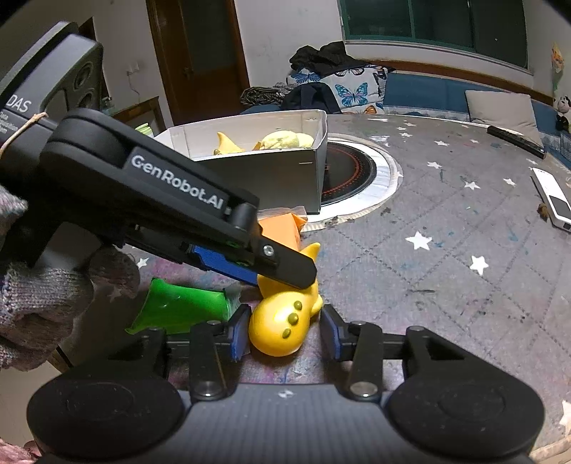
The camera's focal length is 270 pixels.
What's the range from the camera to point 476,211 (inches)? 9.3
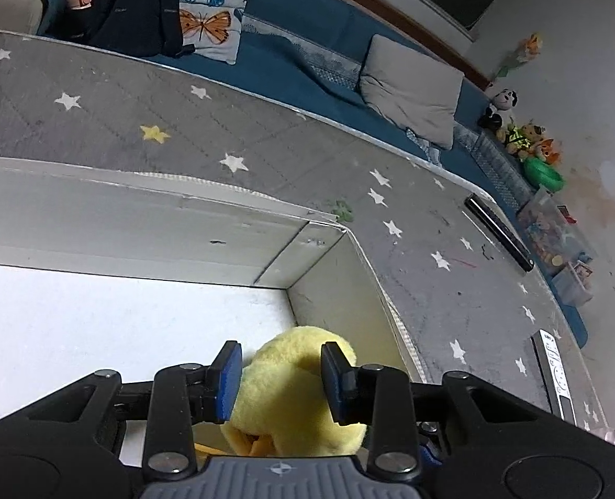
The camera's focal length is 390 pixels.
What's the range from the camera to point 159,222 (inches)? 7.2
